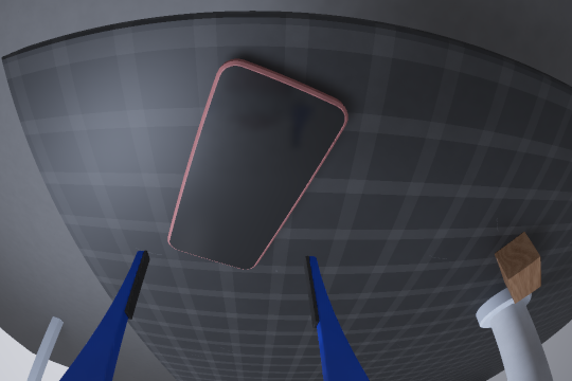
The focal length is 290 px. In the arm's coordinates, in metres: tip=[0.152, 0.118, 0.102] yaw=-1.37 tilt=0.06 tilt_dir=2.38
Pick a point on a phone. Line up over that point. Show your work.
Phone: pixel (251, 162)
Spot straight below the gripper: (236, 185)
Gap right in the picture ~ 0.008 m
Gap up in the picture ~ 0.017 m
Picture right, in the arm's axes = (cos(yaw), sin(yaw)) = (cos(-1.37), sin(-1.37)) = (0.199, -0.980)
Picture up, in the arm's axes = (-sin(yaw), cos(yaw)) = (0.980, 0.199)
Move = gap right * picture right + gap up * picture up = 0.008 * (0.199, -0.980) + 0.017 * (0.980, 0.199) = (0.018, -0.004) m
Goal = tip + move = (0.152, 0.118) + (0.018, -0.004) = (0.170, 0.114) m
Distance to move = sqrt(0.018**2 + (-0.004)**2) = 0.018 m
Lined up already (within 0.02 m)? 0.018 < 0.02, so yes
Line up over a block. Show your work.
Block: pixel (520, 267)
Spot straight below the gripper: (236, 185)
Gap right in the picture ~ 0.264 m
Gap up in the picture ~ -0.059 m
Picture right, in the arm's axes = (cos(yaw), sin(yaw)) = (cos(-1.37), sin(-1.37)) = (0.199, -0.980)
Picture up, in the arm's axes = (-sin(yaw), cos(yaw)) = (0.980, 0.199)
Move = gap right * picture right + gap up * picture up = 0.264 * (0.199, -0.980) + (-0.059) * (0.980, 0.199) = (-0.005, -0.270) m
Goal = tip + move = (0.152, 0.118) + (-0.005, -0.270) = (0.147, -0.152) m
Distance to move = sqrt((-0.005)**2 + (-0.270)**2) = 0.270 m
Lined up already (within 0.02 m)? 0.270 >= 0.02, so no
